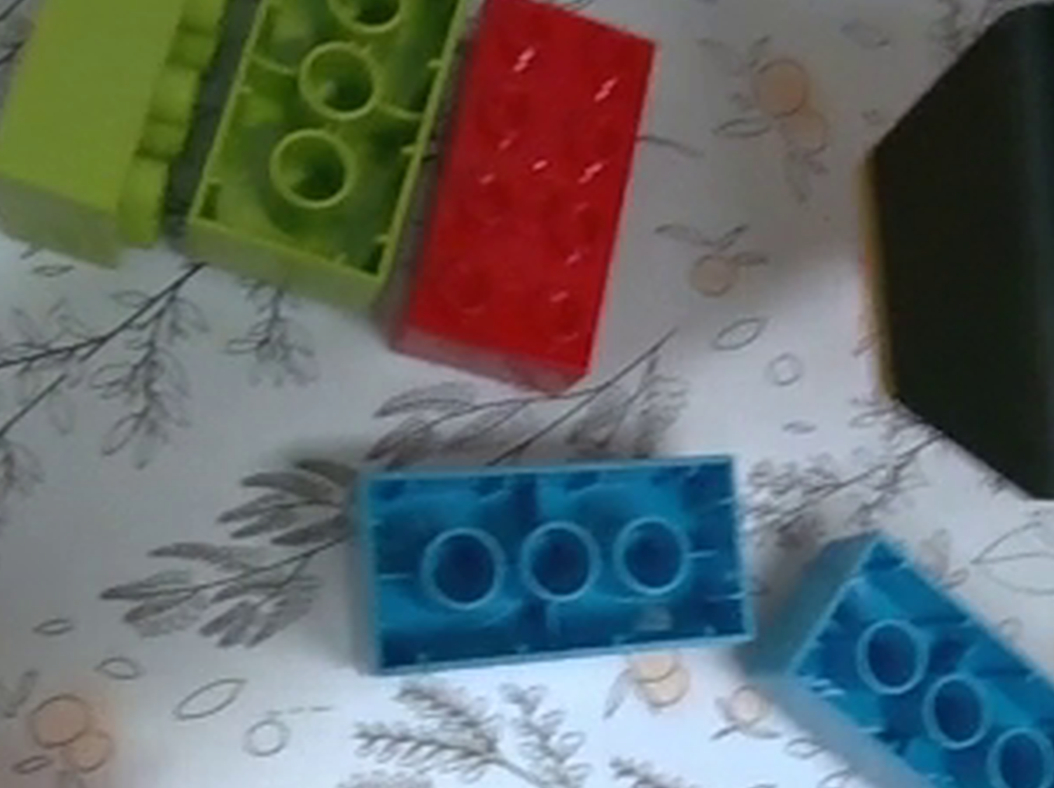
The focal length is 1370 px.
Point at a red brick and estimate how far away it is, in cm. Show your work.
Pixel: (523, 183)
Edges: (487, 370), (565, 11)
Size in the image = sqrt((565 - 487)^2 + (370 - 11)^2) = 367 px
Actual size ≈ 6.4 cm
Distance from the camera = focal length * actual size / size in the image = 1370 * 6.4 / 367 = 23.9 cm
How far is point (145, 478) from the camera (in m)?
0.22
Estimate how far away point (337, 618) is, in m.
0.23
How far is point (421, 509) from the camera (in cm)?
22.2
